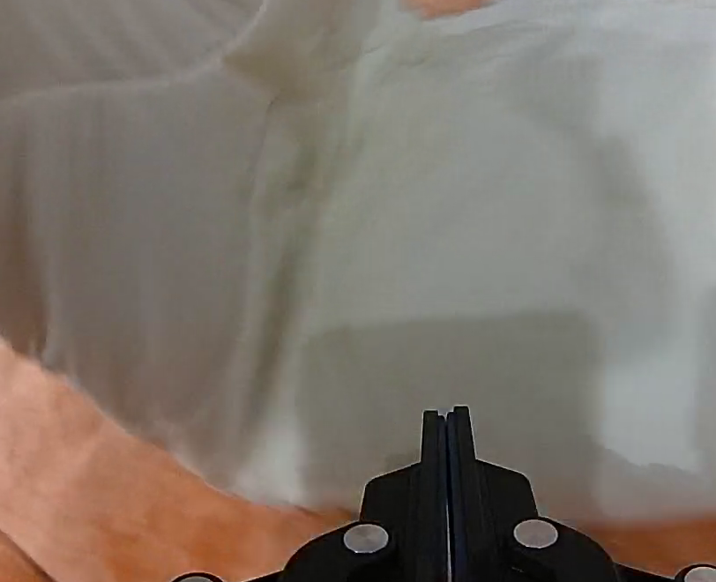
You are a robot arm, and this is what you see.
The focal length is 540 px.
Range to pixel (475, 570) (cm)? 7.1 centimeters
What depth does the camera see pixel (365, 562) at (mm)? 70 millimeters
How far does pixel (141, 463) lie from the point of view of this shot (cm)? 28.1 centimeters
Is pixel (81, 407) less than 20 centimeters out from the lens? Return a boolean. false
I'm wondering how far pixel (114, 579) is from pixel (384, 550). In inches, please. 10.2 inches
